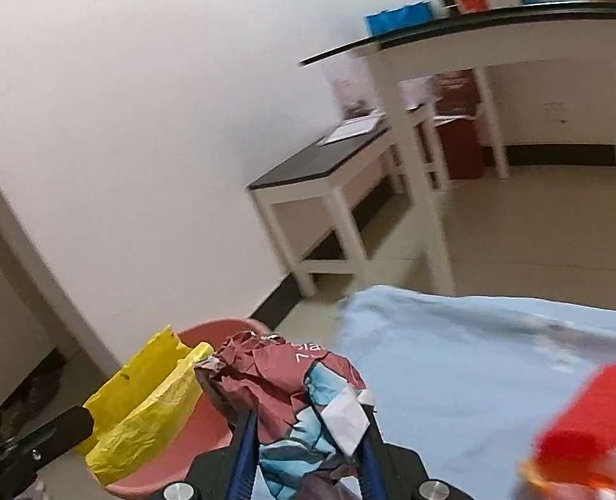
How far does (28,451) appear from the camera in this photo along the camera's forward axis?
132mm

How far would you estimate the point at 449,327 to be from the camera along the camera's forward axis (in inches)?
12.34

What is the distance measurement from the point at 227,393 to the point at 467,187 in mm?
1797

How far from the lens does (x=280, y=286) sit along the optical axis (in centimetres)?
131.6

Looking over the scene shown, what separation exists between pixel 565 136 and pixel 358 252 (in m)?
1.26

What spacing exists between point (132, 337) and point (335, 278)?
75.6 centimetres

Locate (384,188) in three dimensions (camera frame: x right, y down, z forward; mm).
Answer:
(371, -307, 1885)

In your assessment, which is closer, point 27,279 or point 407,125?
point 407,125

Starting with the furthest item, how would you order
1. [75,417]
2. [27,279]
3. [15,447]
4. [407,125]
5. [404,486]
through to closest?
[27,279], [407,125], [75,417], [15,447], [404,486]

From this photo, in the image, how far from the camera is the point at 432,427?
0.793 feet

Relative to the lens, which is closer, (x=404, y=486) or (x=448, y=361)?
(x=404, y=486)

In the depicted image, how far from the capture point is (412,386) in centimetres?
28.2

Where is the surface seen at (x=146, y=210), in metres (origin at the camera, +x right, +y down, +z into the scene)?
(-0.414, -0.113, 0.952)

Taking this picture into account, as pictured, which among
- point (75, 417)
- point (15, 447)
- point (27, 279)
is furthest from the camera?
point (27, 279)

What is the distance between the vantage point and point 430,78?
1514 millimetres

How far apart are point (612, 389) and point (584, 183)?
1.63 metres

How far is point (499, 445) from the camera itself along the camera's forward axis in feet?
0.68

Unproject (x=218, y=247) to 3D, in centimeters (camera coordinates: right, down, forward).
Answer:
(-26.3, -1.1, 113.1)

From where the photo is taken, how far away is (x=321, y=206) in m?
1.52

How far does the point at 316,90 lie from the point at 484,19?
40.53 inches

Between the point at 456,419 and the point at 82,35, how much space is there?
111.0 cm

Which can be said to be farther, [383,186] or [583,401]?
[383,186]

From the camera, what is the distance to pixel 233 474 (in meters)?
0.08
